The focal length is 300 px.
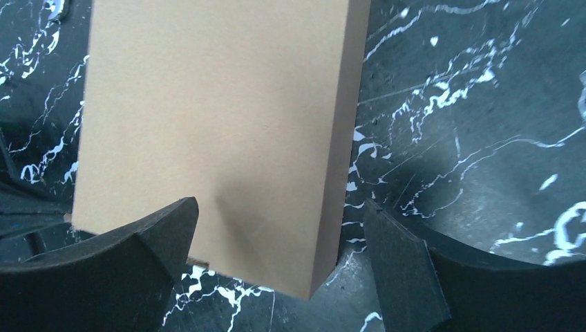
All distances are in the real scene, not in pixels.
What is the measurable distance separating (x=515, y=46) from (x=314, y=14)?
0.117 meters

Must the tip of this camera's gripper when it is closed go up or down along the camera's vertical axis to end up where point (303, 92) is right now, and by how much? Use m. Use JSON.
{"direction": "up", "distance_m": 0.056}

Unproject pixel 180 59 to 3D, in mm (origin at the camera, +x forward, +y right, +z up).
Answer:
(177, -67, 65)

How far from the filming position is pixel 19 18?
0.347m

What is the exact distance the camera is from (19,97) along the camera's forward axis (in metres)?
0.347

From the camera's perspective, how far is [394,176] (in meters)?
0.191

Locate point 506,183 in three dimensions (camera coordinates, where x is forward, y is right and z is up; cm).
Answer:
(16.9, 12.1, -0.8)

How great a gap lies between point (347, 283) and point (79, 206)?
0.640 ft

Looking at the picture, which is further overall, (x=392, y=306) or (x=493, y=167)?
(x=493, y=167)

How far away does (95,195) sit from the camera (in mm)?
204

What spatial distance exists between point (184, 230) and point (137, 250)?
4.0 centimetres

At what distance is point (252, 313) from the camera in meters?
0.229

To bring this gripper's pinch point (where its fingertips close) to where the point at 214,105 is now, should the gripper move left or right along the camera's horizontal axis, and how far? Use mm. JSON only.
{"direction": "left", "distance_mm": 37}

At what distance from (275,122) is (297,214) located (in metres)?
0.048

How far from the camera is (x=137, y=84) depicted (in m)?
0.189

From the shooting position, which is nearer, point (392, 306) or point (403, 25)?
point (392, 306)

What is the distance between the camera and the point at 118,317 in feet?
0.267

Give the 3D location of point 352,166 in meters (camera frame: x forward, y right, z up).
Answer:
(0.201, 0.040, 0.002)

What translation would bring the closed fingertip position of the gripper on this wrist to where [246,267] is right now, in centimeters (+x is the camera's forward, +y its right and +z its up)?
(1.1, -1.8, -3.5)

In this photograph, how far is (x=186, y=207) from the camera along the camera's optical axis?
135mm

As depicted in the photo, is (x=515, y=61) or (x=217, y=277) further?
(x=217, y=277)

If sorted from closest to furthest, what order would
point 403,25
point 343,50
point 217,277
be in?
point 343,50
point 403,25
point 217,277

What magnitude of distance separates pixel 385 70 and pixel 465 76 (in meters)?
0.047

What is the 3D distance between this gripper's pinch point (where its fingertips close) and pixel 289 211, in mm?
8

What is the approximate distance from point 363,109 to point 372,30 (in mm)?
52

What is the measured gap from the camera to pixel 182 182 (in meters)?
0.176

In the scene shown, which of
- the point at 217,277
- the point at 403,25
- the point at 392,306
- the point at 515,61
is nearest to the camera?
the point at 392,306
